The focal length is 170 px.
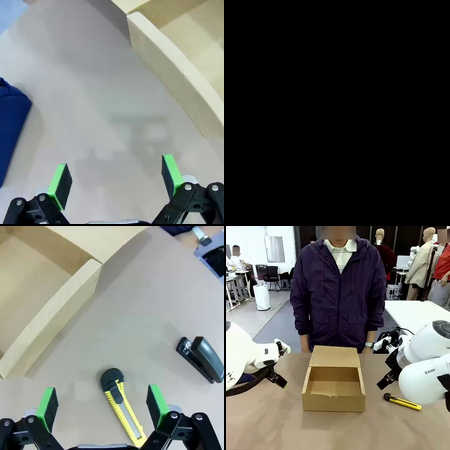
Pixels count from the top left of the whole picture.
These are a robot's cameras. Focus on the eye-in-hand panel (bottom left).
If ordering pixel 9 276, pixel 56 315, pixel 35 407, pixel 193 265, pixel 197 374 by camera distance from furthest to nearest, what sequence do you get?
pixel 193 265, pixel 197 374, pixel 9 276, pixel 35 407, pixel 56 315

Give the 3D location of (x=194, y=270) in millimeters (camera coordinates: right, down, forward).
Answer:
(197, -157, 343)

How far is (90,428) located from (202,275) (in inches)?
15.79

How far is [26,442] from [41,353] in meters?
0.172

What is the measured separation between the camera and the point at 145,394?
0.874 ft

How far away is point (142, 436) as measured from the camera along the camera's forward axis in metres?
0.249

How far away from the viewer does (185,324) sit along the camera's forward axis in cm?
30.8

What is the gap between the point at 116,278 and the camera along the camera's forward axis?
11.49 inches

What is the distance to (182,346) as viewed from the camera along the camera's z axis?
0.287m

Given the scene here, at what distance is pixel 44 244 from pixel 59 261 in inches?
1.55

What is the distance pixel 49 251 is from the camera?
242 mm

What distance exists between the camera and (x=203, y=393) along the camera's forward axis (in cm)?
29.3

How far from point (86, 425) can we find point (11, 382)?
13.7 centimetres

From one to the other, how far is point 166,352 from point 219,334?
153mm

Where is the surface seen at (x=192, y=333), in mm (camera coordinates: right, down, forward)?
(158, -9, 308)

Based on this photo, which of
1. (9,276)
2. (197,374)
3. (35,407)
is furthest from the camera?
(197,374)

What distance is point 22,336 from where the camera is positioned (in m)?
0.160

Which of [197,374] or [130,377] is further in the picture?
[197,374]

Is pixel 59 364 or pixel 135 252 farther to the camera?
pixel 135 252

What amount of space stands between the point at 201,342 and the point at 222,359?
0.129m

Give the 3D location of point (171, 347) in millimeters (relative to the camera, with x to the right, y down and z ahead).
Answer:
(109, 17, 292)

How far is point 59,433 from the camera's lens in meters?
0.225

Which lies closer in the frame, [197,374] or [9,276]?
[9,276]
